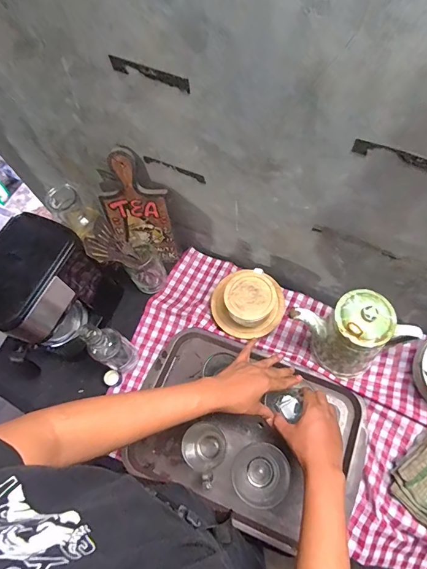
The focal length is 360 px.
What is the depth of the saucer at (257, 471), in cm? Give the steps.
Edge pixels: (261, 442), (261, 508)
True size ≈ 12.1 cm
Size in pixels = 508 - 442 = 66 px
Distance = focal length · true size / size in pixels = 360 · 12.1 / 66 = 66.0 cm
